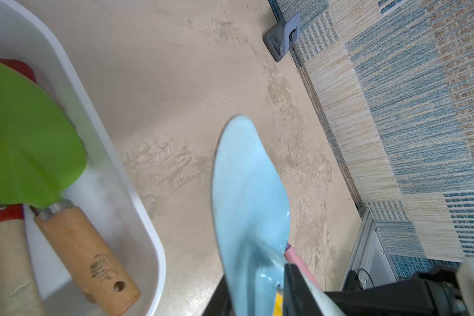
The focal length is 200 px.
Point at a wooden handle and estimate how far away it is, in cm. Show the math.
Location: (88, 257)
Edge pixels: (50, 206), (126, 311)
Size in the image = sqrt((126 - 50)**2 + (311 - 206)**2) = 130 px
Real size ~ 8.9 cm
Distance from the camera = focal length * real size / size in the image = 200 * 8.9 / 130 = 13.7 cm
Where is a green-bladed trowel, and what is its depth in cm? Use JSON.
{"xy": [30, 138], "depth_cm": 15.1}
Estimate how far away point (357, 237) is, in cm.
52.1
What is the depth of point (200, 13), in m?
0.321
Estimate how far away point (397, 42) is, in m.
0.412
